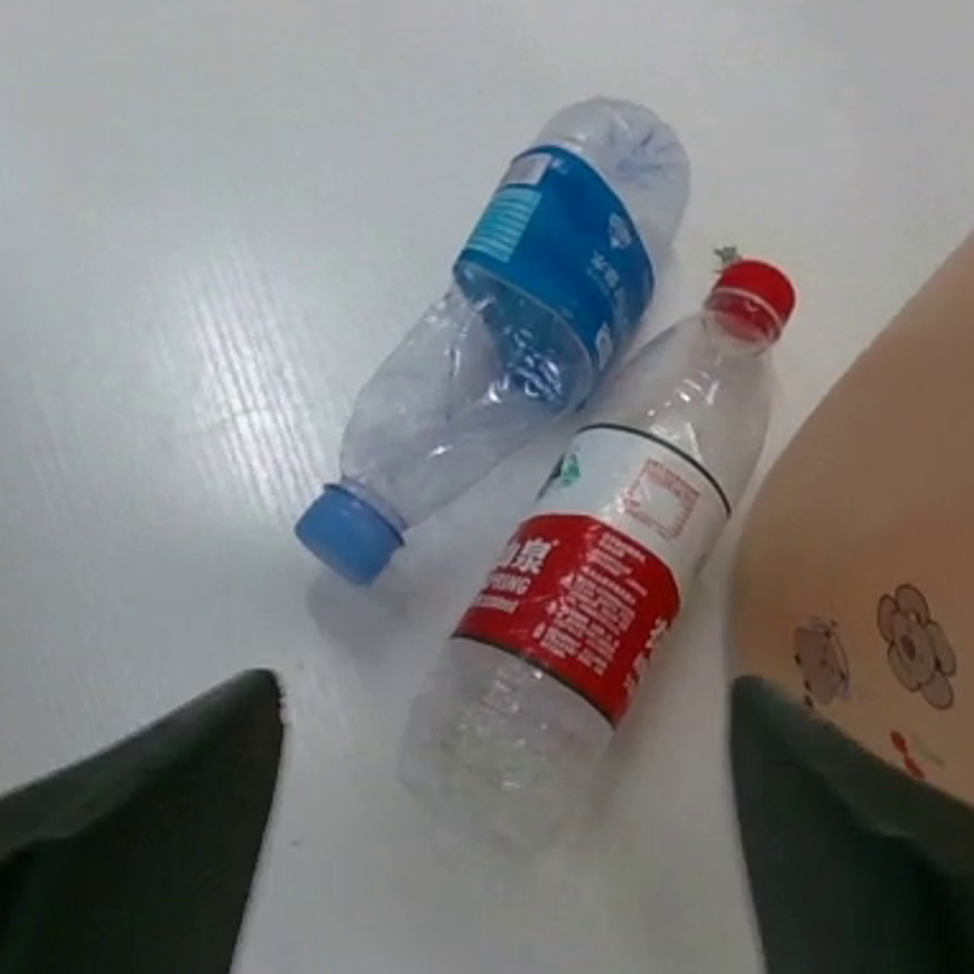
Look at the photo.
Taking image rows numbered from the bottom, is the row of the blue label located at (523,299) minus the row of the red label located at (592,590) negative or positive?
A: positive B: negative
A
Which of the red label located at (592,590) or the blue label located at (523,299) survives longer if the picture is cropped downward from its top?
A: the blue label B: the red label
B
